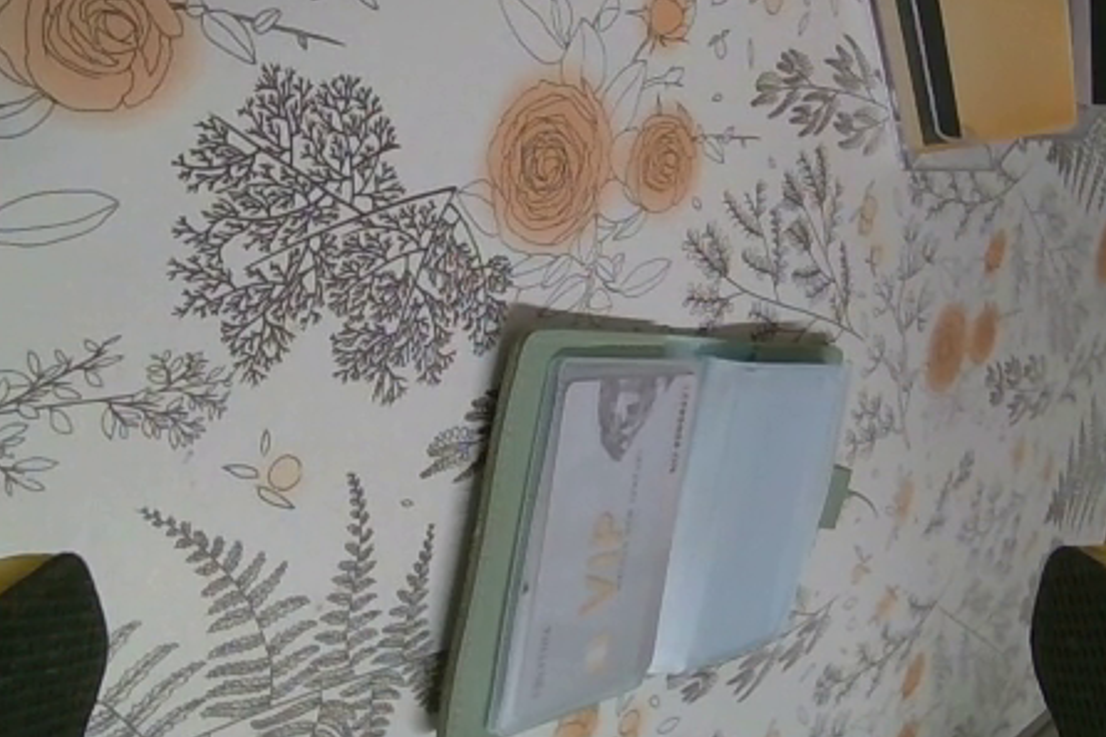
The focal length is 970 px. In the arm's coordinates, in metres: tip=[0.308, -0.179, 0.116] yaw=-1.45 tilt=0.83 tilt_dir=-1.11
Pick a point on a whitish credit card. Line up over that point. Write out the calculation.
Whitish credit card: pixel (596, 564)
Going straight down, the gripper lands at: (131, 369)
Gap right in the picture ≈ 0.108 m
Gap up in the picture ≈ -0.080 m
Picture right, in the arm's axes = (cos(yaw), sin(yaw)) = (cos(-1.45), sin(-1.45)) = (0.121, -0.993)
Picture up, in the arm's axes = (-sin(yaw), cos(yaw)) = (0.993, 0.121)
Move = gap right × picture right + gap up × picture up = 0.108 × (0.121, -0.993) + (-0.080) × (0.993, 0.121) = (-0.066, -0.117) m
New position = tip + move = (0.308, -0.179) + (-0.066, -0.117) = (0.242, -0.296) m
Length of the move = √((-0.066)² + (-0.117)²) = 0.134 m
Already lined up (within 0.02 m)? 0.134 ≥ 0.02, so no
